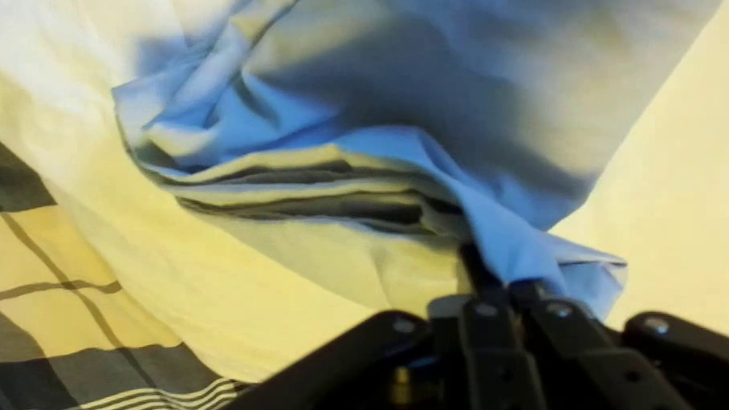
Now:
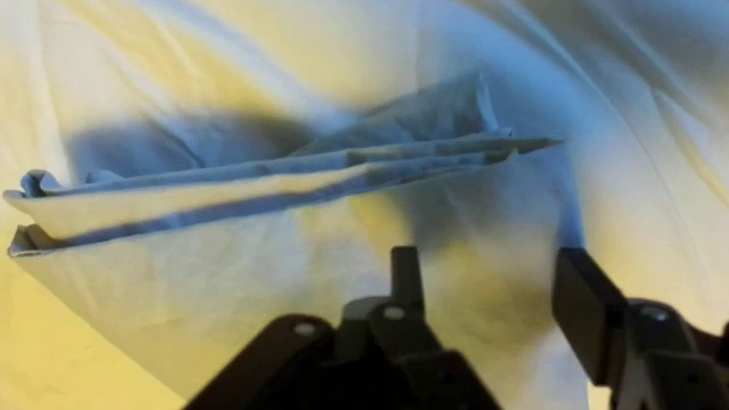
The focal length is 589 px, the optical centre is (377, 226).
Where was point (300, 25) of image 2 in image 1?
out of view
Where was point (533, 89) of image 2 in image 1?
out of view
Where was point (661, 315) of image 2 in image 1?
on the gripper
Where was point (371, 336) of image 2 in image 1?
on the gripper
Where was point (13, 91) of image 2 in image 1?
out of view
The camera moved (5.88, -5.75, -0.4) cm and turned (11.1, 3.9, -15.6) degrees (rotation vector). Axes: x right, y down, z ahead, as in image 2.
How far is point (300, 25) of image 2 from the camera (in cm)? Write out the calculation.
In image 1: out of view, so can't triangulate
Estimated depth: about 24.6 cm
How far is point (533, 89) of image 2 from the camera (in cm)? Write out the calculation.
In image 1: out of view, so can't triangulate
Estimated depth: about 23.3 cm
